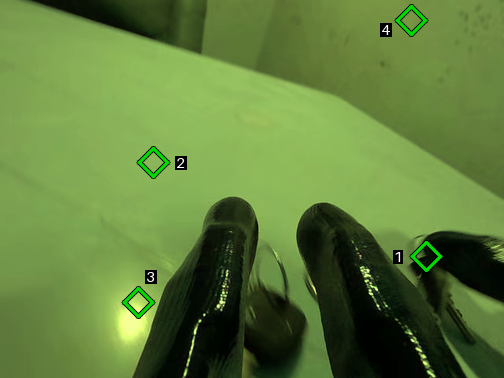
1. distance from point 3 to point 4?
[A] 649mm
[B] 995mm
[B]
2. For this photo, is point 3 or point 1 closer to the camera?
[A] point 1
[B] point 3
[B]
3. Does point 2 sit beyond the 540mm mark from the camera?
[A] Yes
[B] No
[B]
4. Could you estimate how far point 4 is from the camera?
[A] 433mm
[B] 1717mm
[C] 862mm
[C]
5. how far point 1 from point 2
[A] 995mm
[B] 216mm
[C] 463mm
[B]
